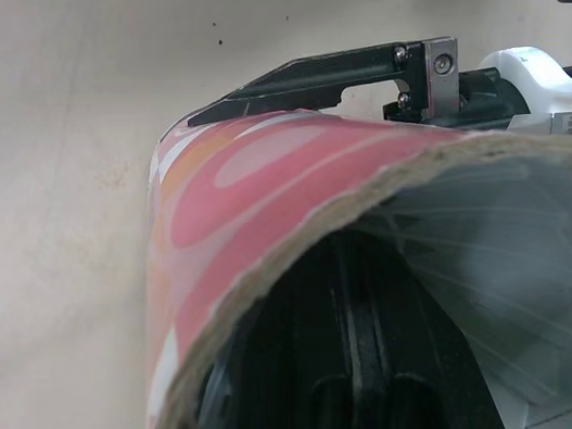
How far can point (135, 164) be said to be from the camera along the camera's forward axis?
176mm

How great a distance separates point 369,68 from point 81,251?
134 millimetres

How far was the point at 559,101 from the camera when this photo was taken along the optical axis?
106 mm

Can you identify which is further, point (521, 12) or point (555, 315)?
point (521, 12)

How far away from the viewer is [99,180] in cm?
17.3

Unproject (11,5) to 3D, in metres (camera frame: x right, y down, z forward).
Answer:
(-0.099, -0.075, 0.154)

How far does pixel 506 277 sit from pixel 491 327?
0.42 inches

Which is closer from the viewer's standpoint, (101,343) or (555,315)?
(555,315)

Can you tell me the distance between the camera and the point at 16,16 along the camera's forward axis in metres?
0.15

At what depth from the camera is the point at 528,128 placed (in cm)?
10.8

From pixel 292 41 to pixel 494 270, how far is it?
146 mm

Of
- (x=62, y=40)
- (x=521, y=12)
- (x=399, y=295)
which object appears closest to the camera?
(x=399, y=295)

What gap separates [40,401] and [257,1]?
0.19 metres

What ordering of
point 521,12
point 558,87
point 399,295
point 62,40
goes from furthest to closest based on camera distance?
point 521,12 > point 62,40 > point 558,87 > point 399,295

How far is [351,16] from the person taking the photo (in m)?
0.19

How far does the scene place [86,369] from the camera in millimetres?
183

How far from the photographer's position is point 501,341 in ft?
0.25

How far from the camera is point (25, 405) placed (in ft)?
0.58

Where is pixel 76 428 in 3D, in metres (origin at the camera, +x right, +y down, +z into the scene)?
(-0.089, 0.091, 0.185)

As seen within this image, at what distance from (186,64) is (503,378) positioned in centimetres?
15.8

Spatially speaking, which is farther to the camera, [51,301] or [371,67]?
[51,301]

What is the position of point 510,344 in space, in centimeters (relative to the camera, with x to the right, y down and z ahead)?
(4.1, 2.4, 7.6)
